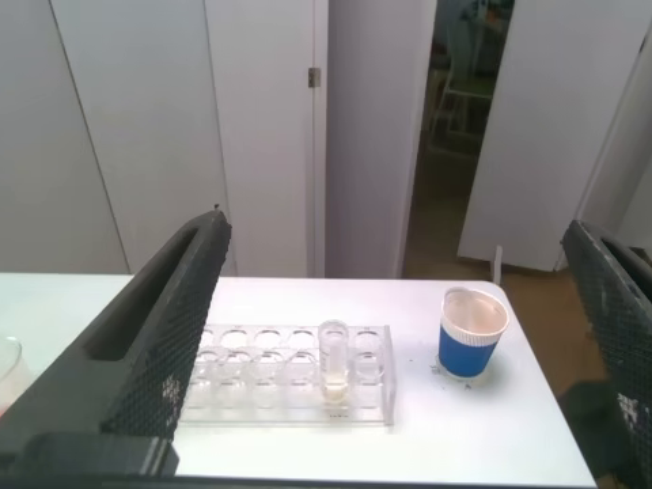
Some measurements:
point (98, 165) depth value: 147.0 centimeters
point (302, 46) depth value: 97.3 centimeters
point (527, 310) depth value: 161.8 centimeters
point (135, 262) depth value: 167.2 centimeters
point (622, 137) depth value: 142.4 centimeters
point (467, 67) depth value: 262.7 centimeters
